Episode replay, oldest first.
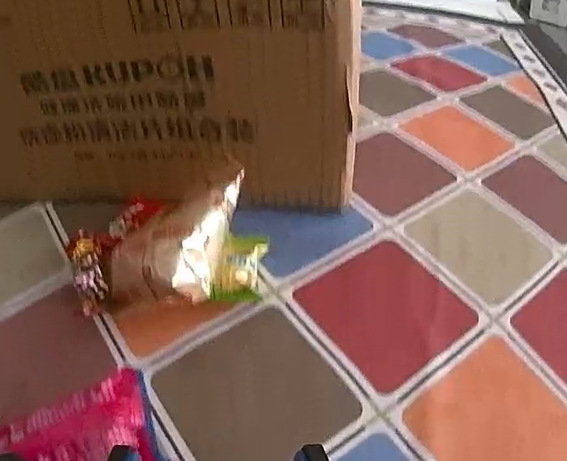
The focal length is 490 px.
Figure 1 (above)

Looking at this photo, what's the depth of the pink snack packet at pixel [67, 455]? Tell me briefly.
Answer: 14.4 centimeters, roughly.
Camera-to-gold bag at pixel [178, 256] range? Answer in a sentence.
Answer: The gold bag at pixel [178, 256] sits about 18.8 centimeters away.
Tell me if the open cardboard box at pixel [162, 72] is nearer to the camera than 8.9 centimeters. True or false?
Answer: False.
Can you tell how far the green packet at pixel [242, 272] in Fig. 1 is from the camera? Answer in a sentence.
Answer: Its depth is about 21.8 centimeters.
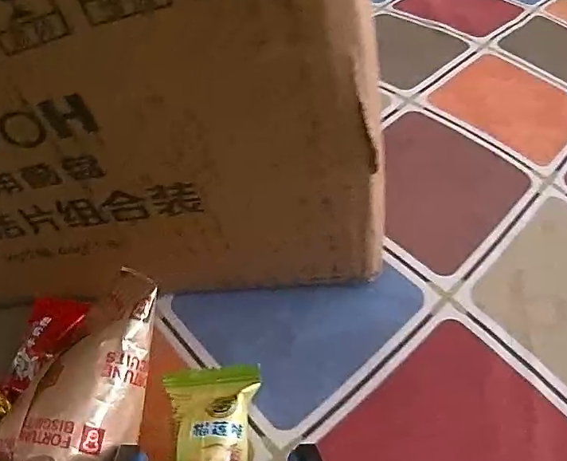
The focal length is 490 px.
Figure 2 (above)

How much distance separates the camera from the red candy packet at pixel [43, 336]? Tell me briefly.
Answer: Somewhere near 15.0 centimeters.
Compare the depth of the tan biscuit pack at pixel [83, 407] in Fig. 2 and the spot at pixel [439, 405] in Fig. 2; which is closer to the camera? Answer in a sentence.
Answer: The tan biscuit pack at pixel [83, 407] in Fig. 2 is closest.
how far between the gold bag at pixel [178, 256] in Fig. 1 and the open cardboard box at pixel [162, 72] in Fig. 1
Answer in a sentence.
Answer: That's roughly 8.8 centimeters.
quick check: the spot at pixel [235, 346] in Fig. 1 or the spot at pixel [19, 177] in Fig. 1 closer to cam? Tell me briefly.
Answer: The spot at pixel [235, 346] in Fig. 1.
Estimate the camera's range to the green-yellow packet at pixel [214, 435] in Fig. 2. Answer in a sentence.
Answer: The depth is 12.3 centimeters.
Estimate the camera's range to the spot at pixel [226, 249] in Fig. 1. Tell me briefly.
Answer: 21.6 centimeters from the camera.
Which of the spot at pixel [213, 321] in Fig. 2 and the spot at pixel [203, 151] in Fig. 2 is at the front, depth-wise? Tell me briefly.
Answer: The spot at pixel [203, 151] in Fig. 2, it seems.
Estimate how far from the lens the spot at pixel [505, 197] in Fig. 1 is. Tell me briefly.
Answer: Roughly 28.2 centimeters from the viewpoint.
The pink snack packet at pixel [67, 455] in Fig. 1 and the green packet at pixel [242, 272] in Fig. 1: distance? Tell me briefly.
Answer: Around 10.9 centimeters.
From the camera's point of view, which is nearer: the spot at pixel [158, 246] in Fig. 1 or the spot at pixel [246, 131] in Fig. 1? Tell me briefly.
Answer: The spot at pixel [158, 246] in Fig. 1, I think.
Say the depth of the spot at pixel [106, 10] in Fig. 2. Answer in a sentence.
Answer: The camera is 8.3 centimeters from the spot at pixel [106, 10] in Fig. 2.
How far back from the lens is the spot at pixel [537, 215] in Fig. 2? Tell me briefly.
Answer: 17.3 centimeters.
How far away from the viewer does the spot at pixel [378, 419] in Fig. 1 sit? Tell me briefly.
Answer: 18.0 centimeters from the camera.
